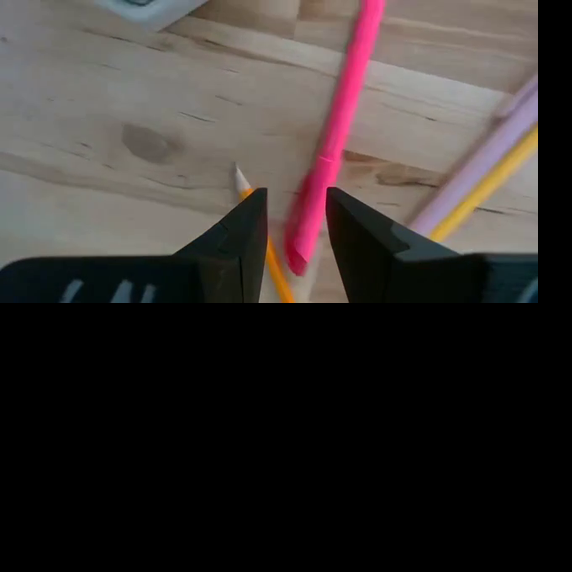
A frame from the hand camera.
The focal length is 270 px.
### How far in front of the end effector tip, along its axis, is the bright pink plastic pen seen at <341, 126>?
About 3.2 centimeters.

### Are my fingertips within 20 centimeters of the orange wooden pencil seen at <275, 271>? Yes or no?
Yes.

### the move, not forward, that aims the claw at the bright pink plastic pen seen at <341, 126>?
Shift it 2.2 centimeters to the right and 2.1 centimeters up.

